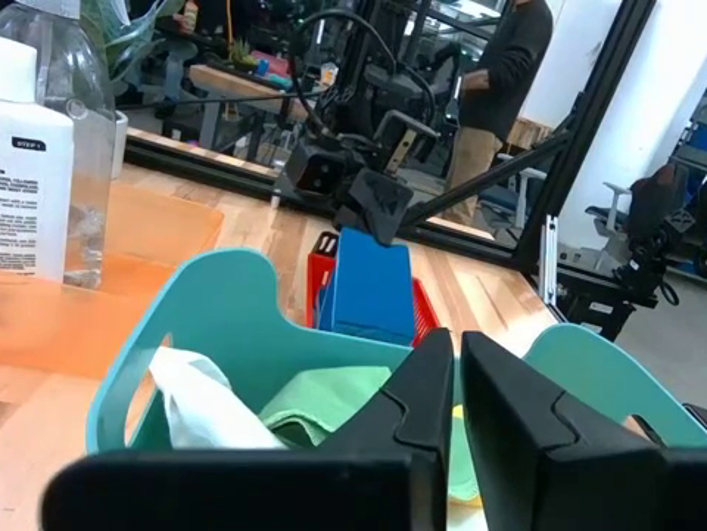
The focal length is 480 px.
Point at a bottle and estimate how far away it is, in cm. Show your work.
Location: (6, 134)
Edges: (8, 40), (8, 269)
Size in the image = 269 − 40 = 229 px
Real size ≈ 12.7 cm
Distance = focal length × real size ÷ size in the image = 480 × 12.7 ÷ 229 = 26.6 cm
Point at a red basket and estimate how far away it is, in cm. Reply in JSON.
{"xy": [320, 266], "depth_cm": 45.2}
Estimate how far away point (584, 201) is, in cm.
415.4
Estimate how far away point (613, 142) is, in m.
3.82
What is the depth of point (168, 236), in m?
0.45
